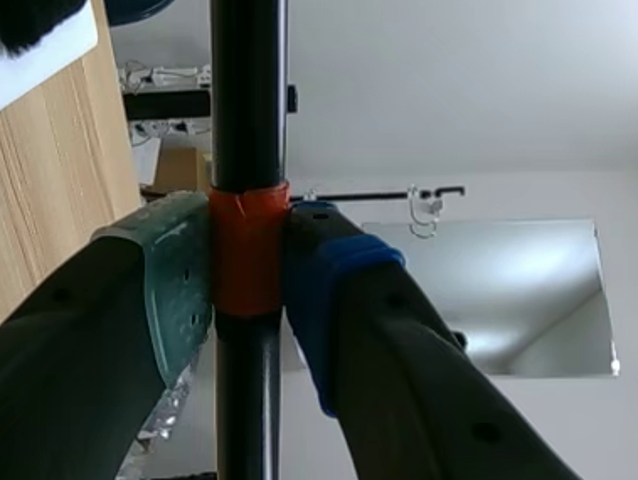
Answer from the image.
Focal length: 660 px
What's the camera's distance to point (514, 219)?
Approximately 2.58 m
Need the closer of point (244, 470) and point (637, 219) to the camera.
Point (244, 470)
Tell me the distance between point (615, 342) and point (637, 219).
Approximately 0.49 m
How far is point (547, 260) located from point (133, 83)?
Approximately 1.64 m
